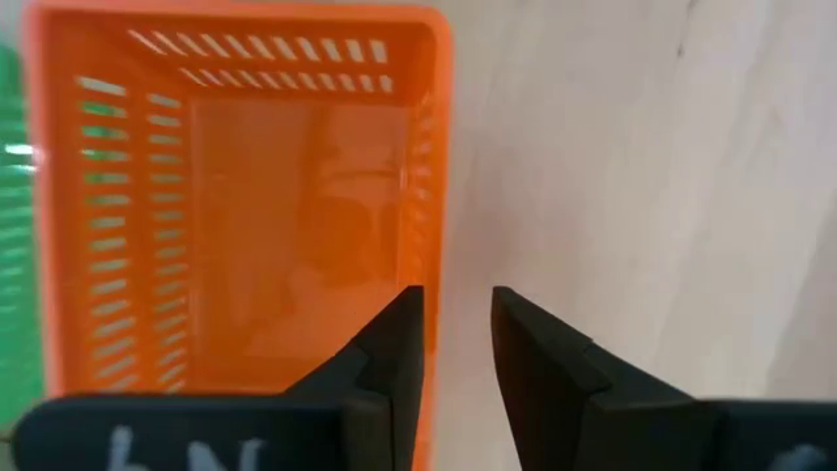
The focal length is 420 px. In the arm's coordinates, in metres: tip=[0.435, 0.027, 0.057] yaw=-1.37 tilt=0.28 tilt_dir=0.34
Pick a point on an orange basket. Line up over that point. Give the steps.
Orange basket: at (239, 119)
Going straight down, the gripper lands at: (449, 269)
Gap right in the picture ≈ -0.081 m
Gap up in the picture ≈ 0.057 m
Picture right, in the arm's axes = (cos(yaw), sin(yaw)) = (cos(-1.37), sin(-1.37)) = (0.199, -0.980)
Picture up, in the arm's axes = (-sin(yaw), cos(yaw)) = (0.980, 0.199)
Move = gap right × picture right + gap up × picture up = -0.081 × (0.199, -0.980) + 0.057 × (0.980, 0.199) = (0.040, 0.091) m
Goal = tip + move = (0.435, 0.027) + (0.040, 0.091) = (0.475, 0.118) m
Distance to move = √(0.040² + 0.091²) = 0.099 m
Already lined up (within 0.02 m)? 0.099 ≥ 0.02, so no
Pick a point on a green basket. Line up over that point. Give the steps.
Green basket: at (21, 370)
Going straight down, the gripper lands at: (449, 269)
Gap right in the picture ≈ -0.172 m
Gap up in the picture ≈ -0.043 m
Picture right, in the arm's axes = (cos(yaw), sin(yaw)) = (cos(-1.37), sin(-1.37)) = (0.199, -0.980)
Picture up, in the arm's axes = (-sin(yaw), cos(yaw)) = (0.980, 0.199)
Move = gap right × picture right + gap up × picture up = -0.172 × (0.199, -0.980) + (-0.043) × (0.980, 0.199) = (-0.076, 0.160) m
Goal = tip + move = (0.435, 0.027) + (-0.076, 0.160) = (0.359, 0.187) m
Distance to move = √((-0.076)² + 0.160²) = 0.177 m
Already lined up (within 0.02 m)? 0.177 ≥ 0.02, so no
